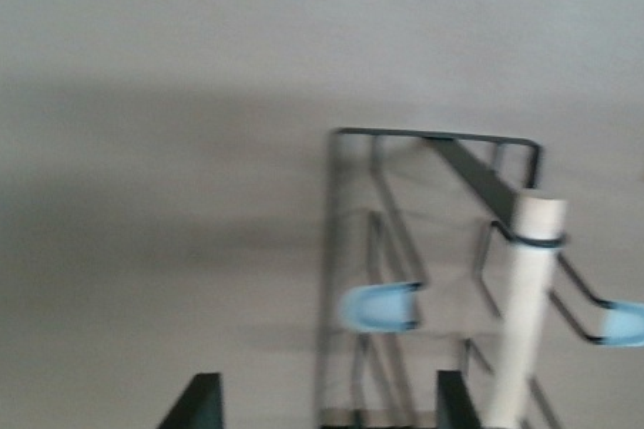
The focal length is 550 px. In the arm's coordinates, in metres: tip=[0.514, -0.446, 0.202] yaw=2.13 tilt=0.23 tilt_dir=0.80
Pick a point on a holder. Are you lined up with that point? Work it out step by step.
Holder: at (358, 267)
Going straight down, the gripper lands at: (331, 187)
Offset right in the image ≈ 0.017 m
Offset up in the image ≈ -0.058 m
Image right, in the arm's axes = (cos(yaw), sin(yaw)) = (cos(2.13), sin(2.13)) = (-0.531, 0.848)
Image up, in the arm's axes = (-sin(yaw), cos(yaw)) = (-0.848, -0.531)
Move = offset right · image right + offset up · image up = 0.017 · (-0.531, 0.848) + (-0.058) · (-0.848, -0.531) = (0.040, 0.045) m
Goal = tip + move = (0.514, -0.446) + (0.040, 0.045) = (0.554, -0.401) m
Distance to move = √(0.040² + 0.045²) = 0.060 m
Lined up (within 0.02 m)? 0.060 ≥ 0.02, so no
